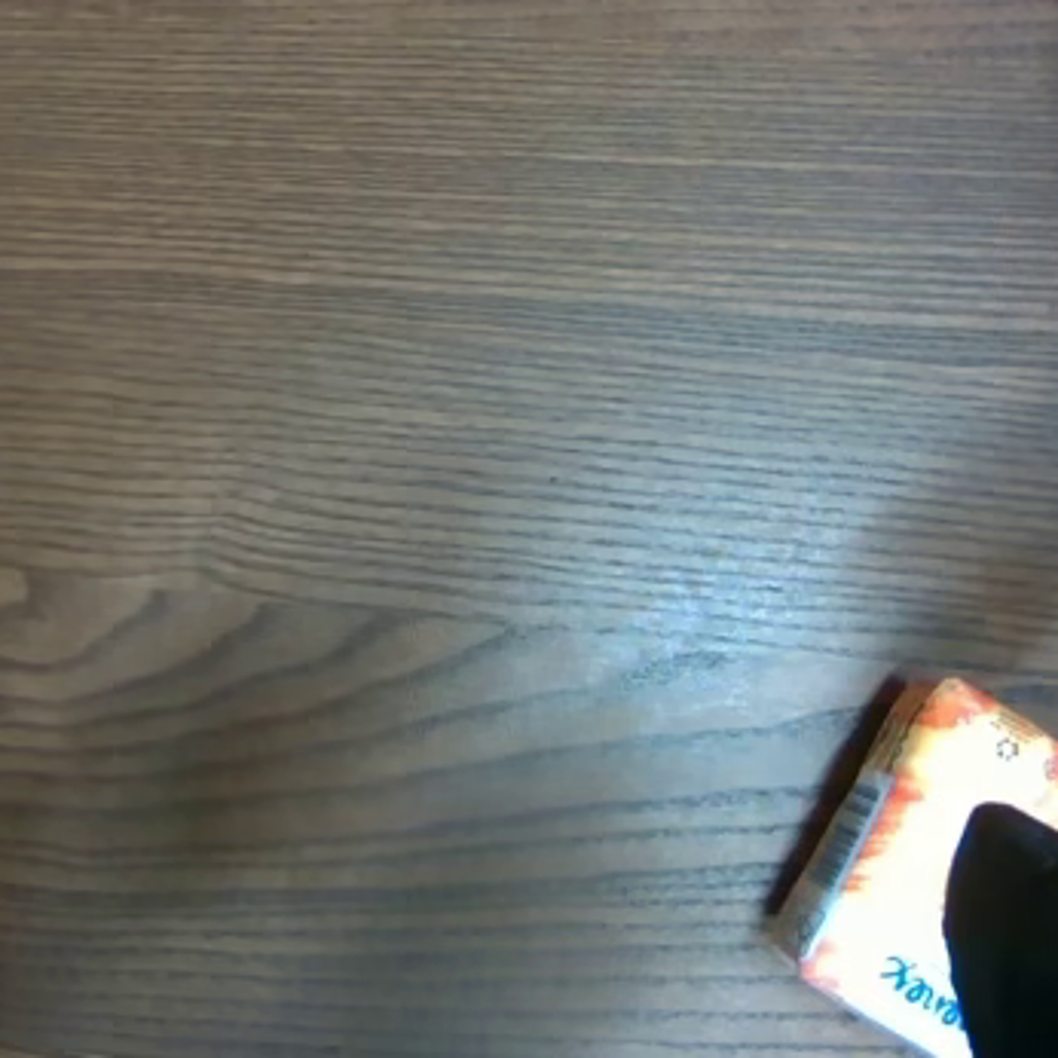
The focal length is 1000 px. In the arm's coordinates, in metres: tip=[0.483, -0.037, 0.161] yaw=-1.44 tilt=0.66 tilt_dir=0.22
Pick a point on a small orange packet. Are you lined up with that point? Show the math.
Small orange packet: at (961, 753)
Where the gripper would land if lowered straight down: (450, 770)
Offset right in the picture ≈ 0.114 m
Offset up in the picture ≈ 0.006 m
Picture right, in the arm's axes = (cos(yaw), sin(yaw)) = (cos(-1.44), sin(-1.44)) = (0.130, -0.991)
Picture up, in the arm's axes = (-sin(yaw), cos(yaw)) = (0.991, 0.130)
Move = offset right × picture right + offset up × picture up = 0.114 × (0.130, -0.991) + 0.006 × (0.991, 0.130) = (0.021, -0.112) m
New position = tip + move = (0.483, -0.037) + (0.021, -0.112) = (0.504, -0.149) m
Distance to move = √(0.021² + (-0.112)²) = 0.114 m
Lined up (within 0.02 m)? 0.114 ≥ 0.02, so no
